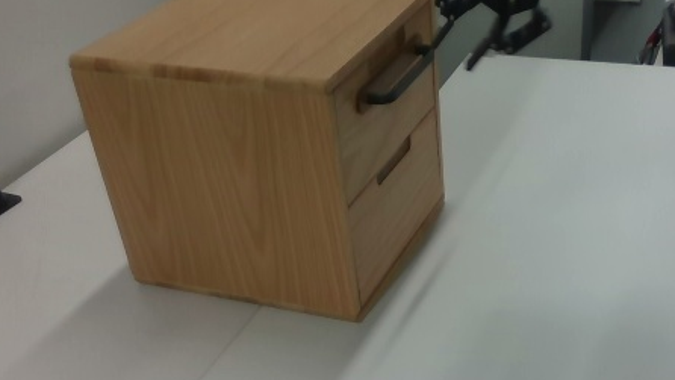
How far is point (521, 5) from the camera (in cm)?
100.7
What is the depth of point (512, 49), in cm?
104.1
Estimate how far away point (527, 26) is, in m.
1.03
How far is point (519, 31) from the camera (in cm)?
104.8
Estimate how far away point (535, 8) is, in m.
1.01
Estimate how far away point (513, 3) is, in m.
1.00
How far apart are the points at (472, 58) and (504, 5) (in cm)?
8.1
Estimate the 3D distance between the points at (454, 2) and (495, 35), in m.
0.06
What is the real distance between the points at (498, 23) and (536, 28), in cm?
4.3
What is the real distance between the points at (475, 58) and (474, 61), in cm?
0.4
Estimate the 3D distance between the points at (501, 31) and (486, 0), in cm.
3.7
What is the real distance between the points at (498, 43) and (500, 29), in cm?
1.9
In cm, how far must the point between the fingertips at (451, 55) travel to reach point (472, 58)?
2.5
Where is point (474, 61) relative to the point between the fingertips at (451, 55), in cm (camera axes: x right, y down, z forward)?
2.6, 0.9, -0.9
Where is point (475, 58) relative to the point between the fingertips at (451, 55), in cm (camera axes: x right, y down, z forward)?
2.7, 0.6, -0.9
